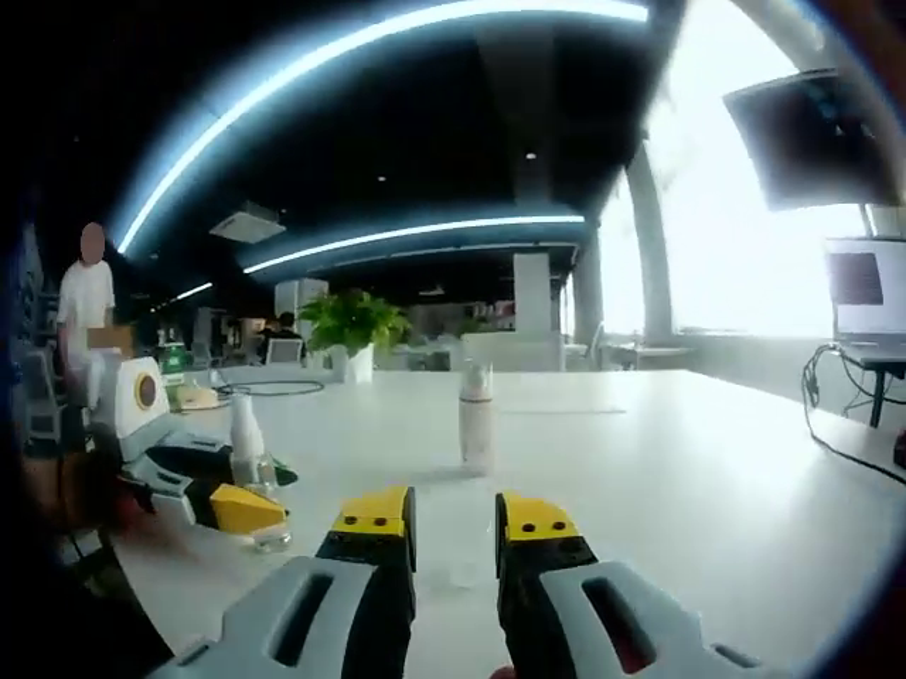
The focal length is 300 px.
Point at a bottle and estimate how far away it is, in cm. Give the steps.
Pixel: (476, 418)
Opposite edges: (475, 362), (475, 473)
Apparent size = 473 − 362 = 111 px
Actual size ≈ 11.6 cm
Depth = focal length × actual size ÷ apparent size = 300 × 11.6 ÷ 111 = 31.4 cm
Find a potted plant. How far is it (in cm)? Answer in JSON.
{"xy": [354, 321], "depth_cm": 87.8}
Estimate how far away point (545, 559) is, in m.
0.063
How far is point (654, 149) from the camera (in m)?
1.628
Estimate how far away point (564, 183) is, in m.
2.906
